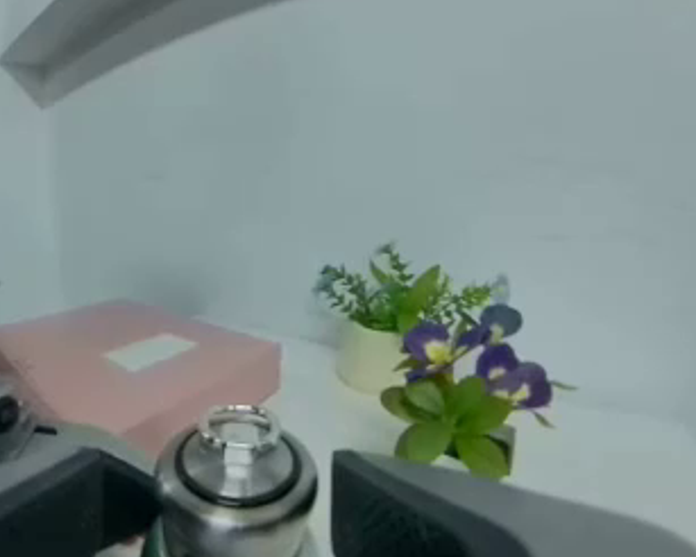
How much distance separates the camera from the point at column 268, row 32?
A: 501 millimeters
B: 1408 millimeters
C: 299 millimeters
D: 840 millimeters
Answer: A: 501 millimeters
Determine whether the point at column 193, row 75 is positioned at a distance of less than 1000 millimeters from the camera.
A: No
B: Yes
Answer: B: Yes
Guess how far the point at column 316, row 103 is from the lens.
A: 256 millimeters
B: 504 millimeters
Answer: B: 504 millimeters
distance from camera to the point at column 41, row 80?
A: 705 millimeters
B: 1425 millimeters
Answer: A: 705 millimeters
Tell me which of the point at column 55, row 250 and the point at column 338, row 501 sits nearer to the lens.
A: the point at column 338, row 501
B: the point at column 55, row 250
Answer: A: the point at column 338, row 501
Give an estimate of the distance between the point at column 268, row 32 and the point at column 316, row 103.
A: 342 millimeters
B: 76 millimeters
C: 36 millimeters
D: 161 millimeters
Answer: D: 161 millimeters
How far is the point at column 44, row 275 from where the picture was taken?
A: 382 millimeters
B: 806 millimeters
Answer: B: 806 millimeters
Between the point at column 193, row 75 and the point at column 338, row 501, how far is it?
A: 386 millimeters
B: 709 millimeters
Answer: B: 709 millimeters
